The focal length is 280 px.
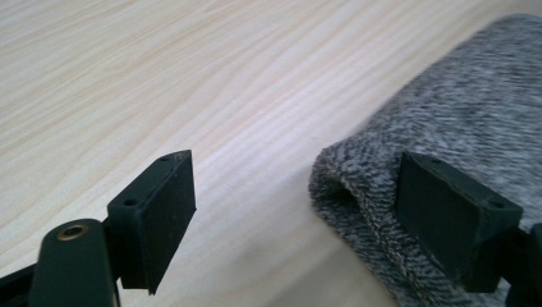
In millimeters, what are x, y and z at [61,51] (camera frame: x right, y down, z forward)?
(-159, -77, 209)

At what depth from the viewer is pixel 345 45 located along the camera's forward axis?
18.4cm

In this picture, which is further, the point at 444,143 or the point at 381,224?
the point at 444,143

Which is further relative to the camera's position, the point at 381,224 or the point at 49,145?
the point at 49,145

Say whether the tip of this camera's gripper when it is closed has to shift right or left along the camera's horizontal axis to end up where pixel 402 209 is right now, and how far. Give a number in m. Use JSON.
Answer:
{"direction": "right", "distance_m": 0.036}

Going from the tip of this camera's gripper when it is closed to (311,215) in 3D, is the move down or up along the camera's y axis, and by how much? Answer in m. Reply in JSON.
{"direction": "down", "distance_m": 0.022}

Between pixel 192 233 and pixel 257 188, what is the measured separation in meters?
0.039

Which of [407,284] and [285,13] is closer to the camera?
[407,284]

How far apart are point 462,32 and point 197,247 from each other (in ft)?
0.681

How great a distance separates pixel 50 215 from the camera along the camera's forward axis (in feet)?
0.483

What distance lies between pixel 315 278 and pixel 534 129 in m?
0.123

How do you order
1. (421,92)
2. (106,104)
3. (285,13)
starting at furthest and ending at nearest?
(285,13) > (106,104) > (421,92)

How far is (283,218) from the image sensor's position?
135 mm

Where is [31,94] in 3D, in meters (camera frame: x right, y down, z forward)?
(-0.166, -0.041, 0.191)

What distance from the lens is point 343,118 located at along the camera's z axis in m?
0.158

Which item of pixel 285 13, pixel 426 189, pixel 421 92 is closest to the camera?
pixel 426 189

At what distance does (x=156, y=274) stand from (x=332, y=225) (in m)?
0.077

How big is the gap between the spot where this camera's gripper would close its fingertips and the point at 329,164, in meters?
0.015

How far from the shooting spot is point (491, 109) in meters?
0.137

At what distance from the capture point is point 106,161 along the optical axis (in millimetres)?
159

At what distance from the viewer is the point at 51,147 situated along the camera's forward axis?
16.8cm

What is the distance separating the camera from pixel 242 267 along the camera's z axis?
0.126 metres

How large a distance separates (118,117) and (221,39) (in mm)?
88

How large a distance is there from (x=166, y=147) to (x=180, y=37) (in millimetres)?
92

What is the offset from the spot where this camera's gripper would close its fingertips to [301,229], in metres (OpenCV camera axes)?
(0.005, 0.029, 0.018)

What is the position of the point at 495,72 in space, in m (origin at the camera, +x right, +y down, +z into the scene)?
(0.126, -0.046, 0.154)

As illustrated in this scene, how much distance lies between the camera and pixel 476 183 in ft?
0.246
